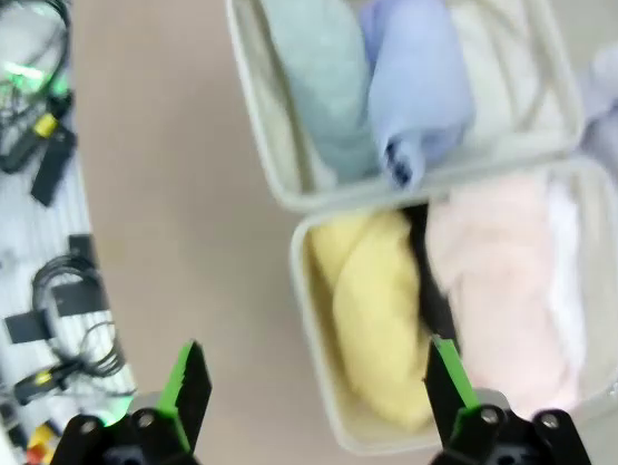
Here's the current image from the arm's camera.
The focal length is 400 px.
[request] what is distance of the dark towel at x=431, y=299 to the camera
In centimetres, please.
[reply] Maybe 35.4 centimetres.
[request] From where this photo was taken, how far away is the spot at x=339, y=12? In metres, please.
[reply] I'd estimate 0.292 metres.
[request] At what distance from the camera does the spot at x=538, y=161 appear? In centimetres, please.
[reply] 29.4 centimetres, roughly.
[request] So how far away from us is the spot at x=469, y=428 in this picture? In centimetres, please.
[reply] Its depth is about 8.6 centimetres.
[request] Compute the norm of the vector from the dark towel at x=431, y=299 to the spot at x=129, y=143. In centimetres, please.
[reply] Around 39.4 centimetres.
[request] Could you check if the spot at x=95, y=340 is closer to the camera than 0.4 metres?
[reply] no
